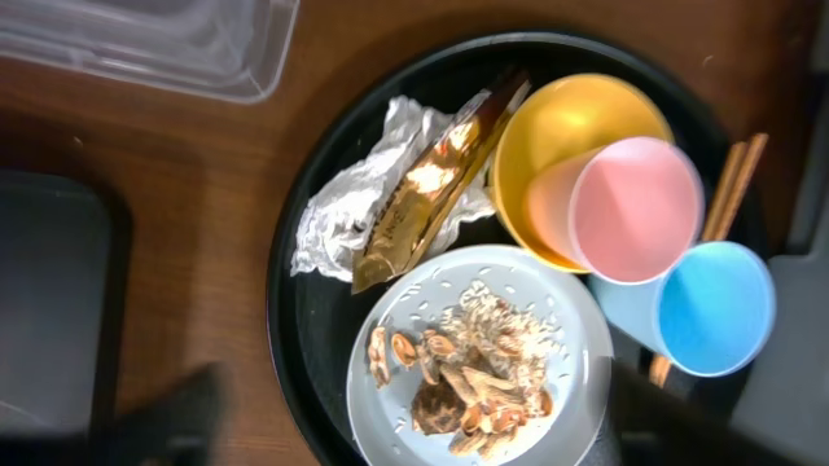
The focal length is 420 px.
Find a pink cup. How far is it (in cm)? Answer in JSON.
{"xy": [614, 199], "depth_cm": 23.2}
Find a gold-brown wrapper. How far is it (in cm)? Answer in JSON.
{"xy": [444, 168], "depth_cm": 26.1}
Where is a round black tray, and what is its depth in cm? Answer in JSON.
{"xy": [315, 311], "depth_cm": 27.9}
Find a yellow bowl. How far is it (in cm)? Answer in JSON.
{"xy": [588, 110], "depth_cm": 28.3}
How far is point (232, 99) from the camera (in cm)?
26.5
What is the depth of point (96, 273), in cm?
25.9
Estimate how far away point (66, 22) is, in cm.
24.2
